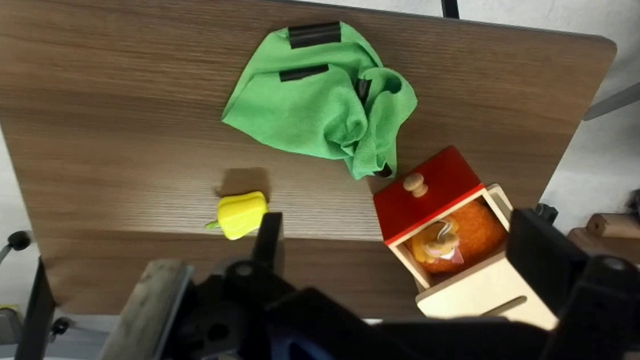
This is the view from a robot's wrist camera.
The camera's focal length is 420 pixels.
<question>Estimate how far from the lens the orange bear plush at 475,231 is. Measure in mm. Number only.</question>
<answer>460</answer>
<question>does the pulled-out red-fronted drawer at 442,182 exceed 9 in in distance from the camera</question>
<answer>yes</answer>
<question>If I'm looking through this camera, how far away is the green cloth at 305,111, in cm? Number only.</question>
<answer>43</answer>
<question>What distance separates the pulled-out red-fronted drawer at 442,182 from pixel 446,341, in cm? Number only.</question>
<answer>38</answer>
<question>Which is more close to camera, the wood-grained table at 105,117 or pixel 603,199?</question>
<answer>wood-grained table at 105,117</answer>
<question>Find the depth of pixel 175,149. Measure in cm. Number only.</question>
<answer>47</answer>
